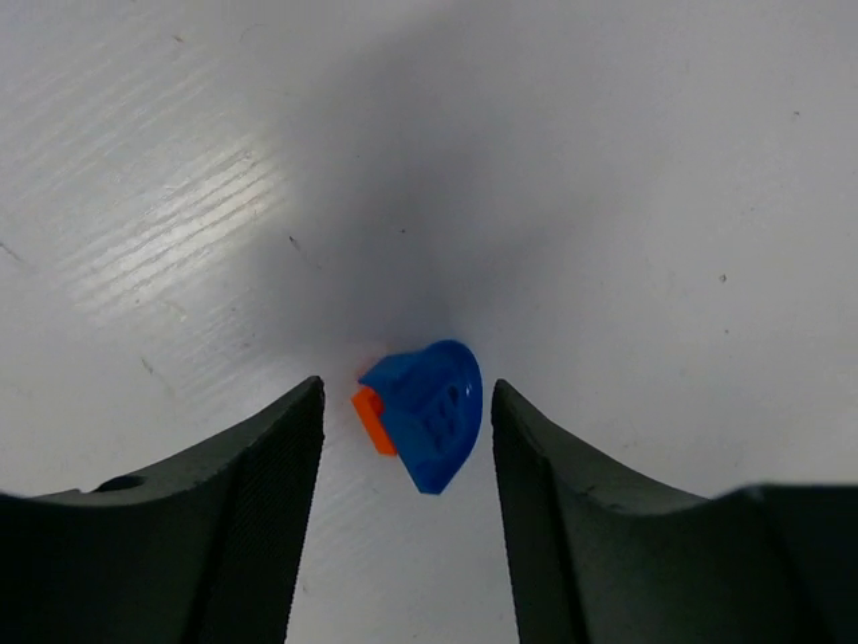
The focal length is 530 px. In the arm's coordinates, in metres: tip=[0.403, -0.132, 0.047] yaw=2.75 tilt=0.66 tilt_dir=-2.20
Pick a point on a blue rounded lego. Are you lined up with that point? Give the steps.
Blue rounded lego: at (437, 413)
Going straight down, the gripper lands at: (399, 368)
Gap right in the picture ≈ 0.012 m
Gap up in the picture ≈ -0.016 m
Picture right, in the arm's axes = (cos(yaw), sin(yaw)) = (cos(2.75), sin(2.75)) = (-0.924, 0.382)
Picture up, in the arm's axes = (-sin(yaw), cos(yaw)) = (-0.382, -0.924)
Move = gap right · picture right + gap up · picture up = 0.012 · (-0.924, 0.382) + (-0.016) · (-0.382, -0.924) = (-0.005, 0.019) m
Target = tip + move = (0.403, -0.132) + (-0.005, 0.019) = (0.398, -0.113) m
Distance to move = √((-0.005)² + 0.019²) = 0.01965 m
Lined up (within 0.02 m)? 0.01965 < 0.02, so yes
